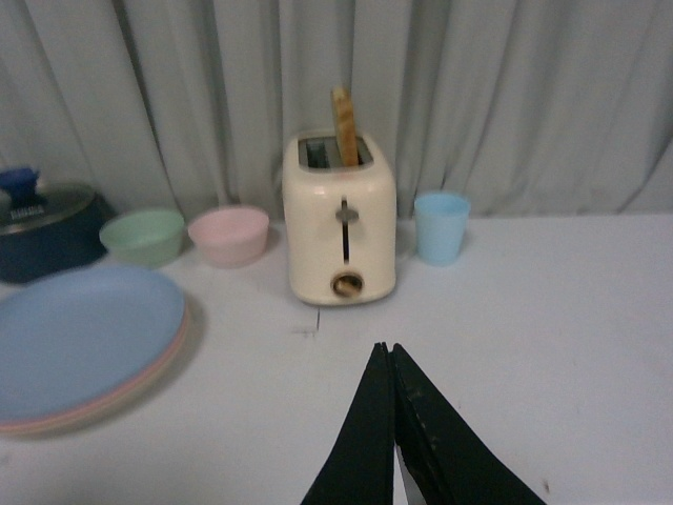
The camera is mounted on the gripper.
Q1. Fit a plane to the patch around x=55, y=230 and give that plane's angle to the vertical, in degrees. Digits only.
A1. 0

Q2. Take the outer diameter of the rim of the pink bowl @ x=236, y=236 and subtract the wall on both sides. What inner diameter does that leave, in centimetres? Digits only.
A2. 10.9

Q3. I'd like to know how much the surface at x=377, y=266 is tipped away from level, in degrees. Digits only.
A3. 86

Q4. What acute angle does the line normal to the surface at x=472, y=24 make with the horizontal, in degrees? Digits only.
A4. 6

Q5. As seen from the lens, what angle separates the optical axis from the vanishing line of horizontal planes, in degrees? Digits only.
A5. 31

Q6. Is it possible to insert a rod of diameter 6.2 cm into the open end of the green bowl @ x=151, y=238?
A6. yes

